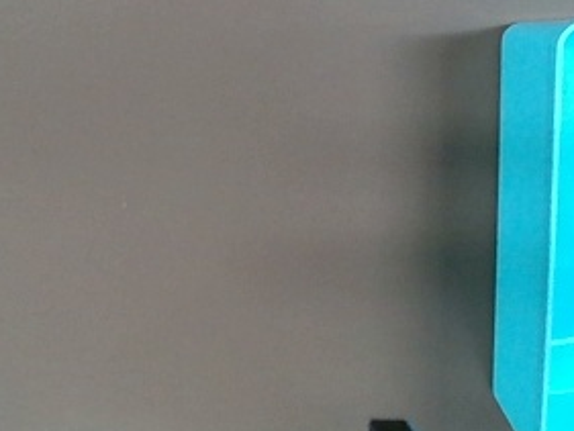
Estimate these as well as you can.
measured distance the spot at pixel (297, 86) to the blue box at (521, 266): 7.9 inches
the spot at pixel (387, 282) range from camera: 24.6 inches
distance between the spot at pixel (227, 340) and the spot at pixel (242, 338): 0.4 inches
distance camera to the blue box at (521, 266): 22.8 inches
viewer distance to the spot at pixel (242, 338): 24.5 inches
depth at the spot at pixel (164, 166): 22.3 inches
